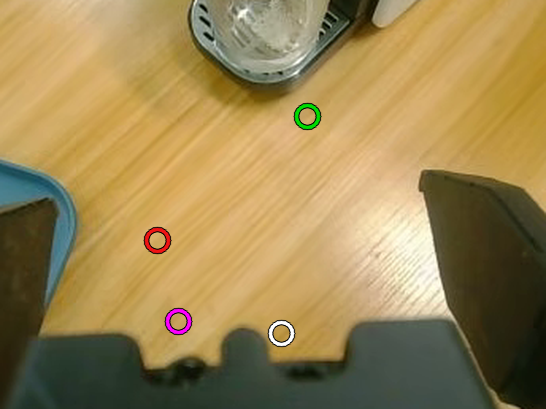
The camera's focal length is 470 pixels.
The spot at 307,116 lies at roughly 30.6 cm from the camera.
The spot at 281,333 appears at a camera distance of 26.7 cm.
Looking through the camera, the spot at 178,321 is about 26.5 cm away.
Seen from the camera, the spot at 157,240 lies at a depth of 27.7 cm.
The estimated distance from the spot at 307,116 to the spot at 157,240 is 12.2 cm.
